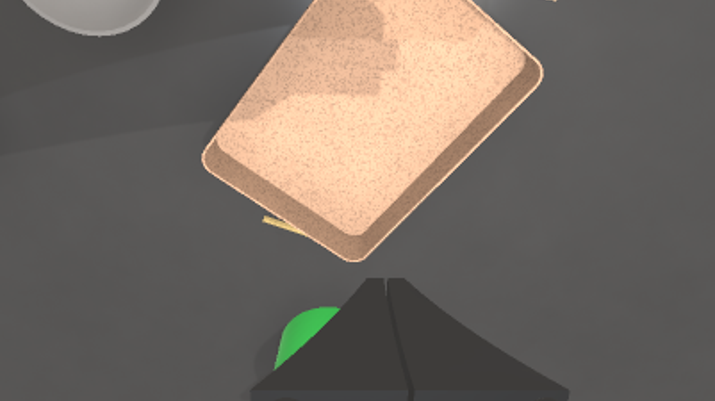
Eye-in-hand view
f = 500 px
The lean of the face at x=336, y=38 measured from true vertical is 90°.
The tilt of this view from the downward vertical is 31°.
